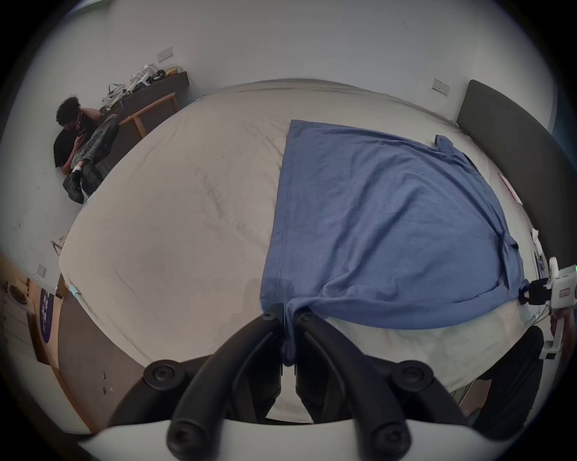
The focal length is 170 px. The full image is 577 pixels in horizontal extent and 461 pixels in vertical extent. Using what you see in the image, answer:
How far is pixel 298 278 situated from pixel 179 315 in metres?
0.15

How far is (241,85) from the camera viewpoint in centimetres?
90.1

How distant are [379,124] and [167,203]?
25.46 inches

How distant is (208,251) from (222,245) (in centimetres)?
2.1

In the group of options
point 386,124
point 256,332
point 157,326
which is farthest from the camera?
point 386,124

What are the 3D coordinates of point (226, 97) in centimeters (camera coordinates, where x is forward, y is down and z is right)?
(70.3, -73.0, -34.0)

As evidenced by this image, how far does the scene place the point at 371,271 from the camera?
186 millimetres

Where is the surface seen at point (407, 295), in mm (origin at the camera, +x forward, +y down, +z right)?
(164, 77, 142)

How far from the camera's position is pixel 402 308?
0.15 m

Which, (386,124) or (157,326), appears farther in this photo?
(386,124)

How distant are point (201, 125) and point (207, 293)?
569mm

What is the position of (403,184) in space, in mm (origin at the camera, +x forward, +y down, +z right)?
(277, -92, 224)

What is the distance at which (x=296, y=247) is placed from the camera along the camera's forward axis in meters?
0.21

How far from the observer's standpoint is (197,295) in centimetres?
17.8

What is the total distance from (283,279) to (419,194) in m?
0.30

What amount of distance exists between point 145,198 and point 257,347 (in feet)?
1.24

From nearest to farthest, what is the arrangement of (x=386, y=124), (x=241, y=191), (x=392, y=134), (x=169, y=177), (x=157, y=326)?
1. (x=157, y=326)
2. (x=241, y=191)
3. (x=169, y=177)
4. (x=392, y=134)
5. (x=386, y=124)

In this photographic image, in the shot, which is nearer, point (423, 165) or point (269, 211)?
point (269, 211)

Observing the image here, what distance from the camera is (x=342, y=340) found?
0.218 ft

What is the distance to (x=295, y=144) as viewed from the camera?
0.35m

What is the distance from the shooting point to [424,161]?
33.6cm

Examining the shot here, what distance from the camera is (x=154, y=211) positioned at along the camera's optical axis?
0.26 m

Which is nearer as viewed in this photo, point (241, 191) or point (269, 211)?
point (269, 211)
